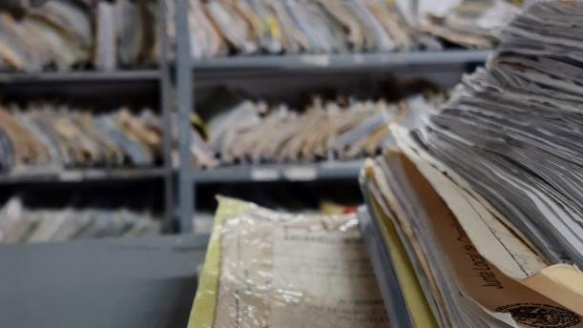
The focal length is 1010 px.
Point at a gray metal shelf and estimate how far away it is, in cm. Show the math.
Position in the image: (339, 60)
Endpoints: (193, 66), (488, 54)
Apparent size = √((488 − 193)² + (66 − 54)²) = 295 px
True size ≈ 86.0 cm
Depth = focal length × true size ÷ apparent size = 1010 × 86.0 ÷ 295 = 294.4 cm
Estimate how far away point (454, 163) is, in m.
1.61
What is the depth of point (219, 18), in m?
2.91
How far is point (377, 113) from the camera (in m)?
2.96
